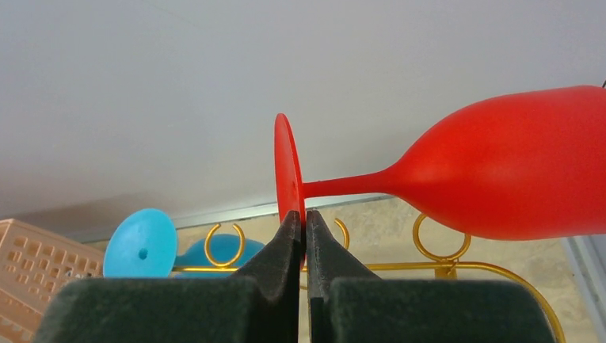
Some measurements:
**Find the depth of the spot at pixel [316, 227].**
11.7 centimetres

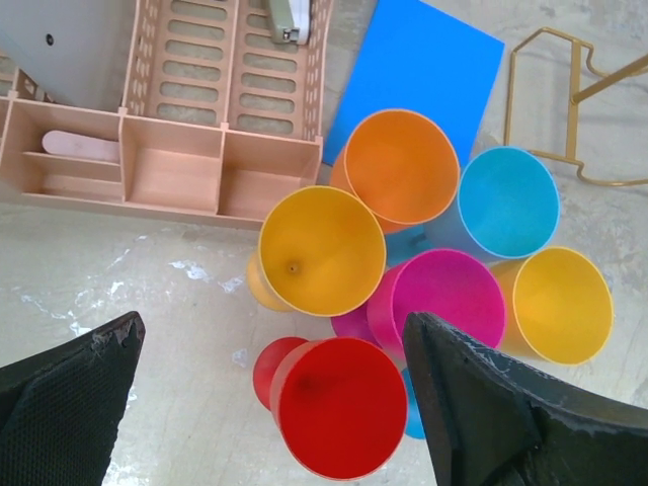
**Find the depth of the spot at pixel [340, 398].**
32.2 centimetres

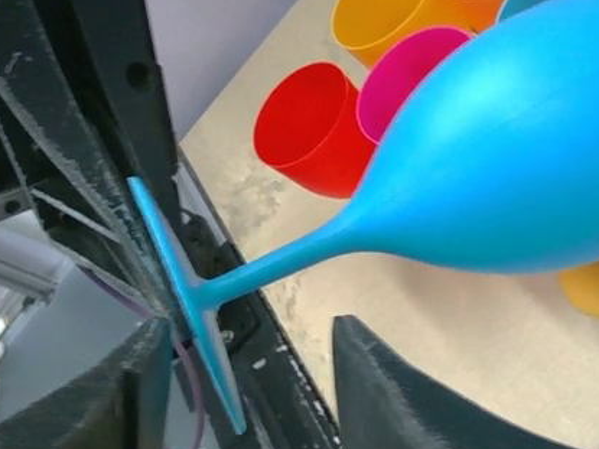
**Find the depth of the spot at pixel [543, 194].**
16.2 centimetres

